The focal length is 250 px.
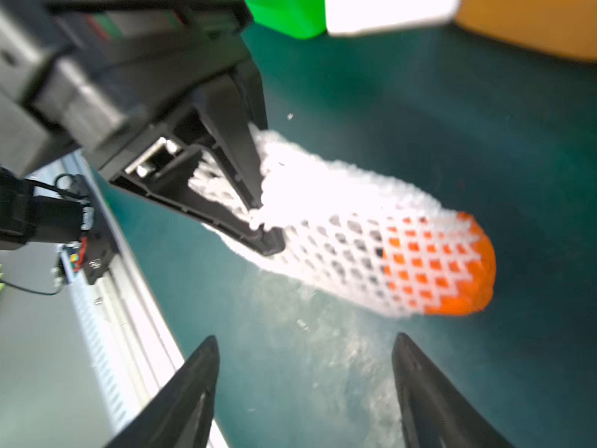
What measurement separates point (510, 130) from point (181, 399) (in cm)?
23.7

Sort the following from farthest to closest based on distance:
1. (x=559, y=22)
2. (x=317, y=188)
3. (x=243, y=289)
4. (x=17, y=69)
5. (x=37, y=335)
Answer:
1. (x=37, y=335)
2. (x=243, y=289)
3. (x=559, y=22)
4. (x=317, y=188)
5. (x=17, y=69)

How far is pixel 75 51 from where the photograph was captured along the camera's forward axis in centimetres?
6.2

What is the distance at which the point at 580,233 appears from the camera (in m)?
0.153

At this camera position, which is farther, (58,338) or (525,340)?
(58,338)

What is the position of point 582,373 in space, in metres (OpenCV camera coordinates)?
(0.160, 0.079, 0.145)

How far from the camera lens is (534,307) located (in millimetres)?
158

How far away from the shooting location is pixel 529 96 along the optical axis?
0.567ft

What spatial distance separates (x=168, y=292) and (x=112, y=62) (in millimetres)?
293

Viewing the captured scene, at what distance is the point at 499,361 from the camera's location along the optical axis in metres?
0.162

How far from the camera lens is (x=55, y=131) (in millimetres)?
74

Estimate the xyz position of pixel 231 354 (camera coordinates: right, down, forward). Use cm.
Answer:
(-6.6, 11.9, 25.5)

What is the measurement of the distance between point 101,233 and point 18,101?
400 millimetres

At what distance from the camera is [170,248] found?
1.058 ft

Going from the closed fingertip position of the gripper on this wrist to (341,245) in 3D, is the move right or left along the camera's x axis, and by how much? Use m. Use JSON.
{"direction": "right", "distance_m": 0.017}

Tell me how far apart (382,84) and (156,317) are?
349mm

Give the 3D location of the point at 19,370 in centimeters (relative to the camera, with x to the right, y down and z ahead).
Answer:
(-48.5, 23.7, 45.3)

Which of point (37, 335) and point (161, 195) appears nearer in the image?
point (161, 195)

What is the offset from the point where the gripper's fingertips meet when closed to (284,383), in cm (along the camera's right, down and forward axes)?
(-1.3, 8.3, 12.7)

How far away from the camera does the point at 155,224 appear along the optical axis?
1.127 feet

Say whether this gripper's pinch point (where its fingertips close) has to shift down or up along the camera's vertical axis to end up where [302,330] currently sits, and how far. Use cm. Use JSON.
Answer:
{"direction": "down", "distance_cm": 4.0}

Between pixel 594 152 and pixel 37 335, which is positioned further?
pixel 37 335

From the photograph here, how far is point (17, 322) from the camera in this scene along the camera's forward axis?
0.490 meters

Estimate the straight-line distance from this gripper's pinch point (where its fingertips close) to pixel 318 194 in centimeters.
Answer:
5.8

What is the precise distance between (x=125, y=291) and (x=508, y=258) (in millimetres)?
425

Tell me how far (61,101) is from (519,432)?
25.7 centimetres

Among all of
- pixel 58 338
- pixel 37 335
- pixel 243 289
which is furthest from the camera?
pixel 37 335
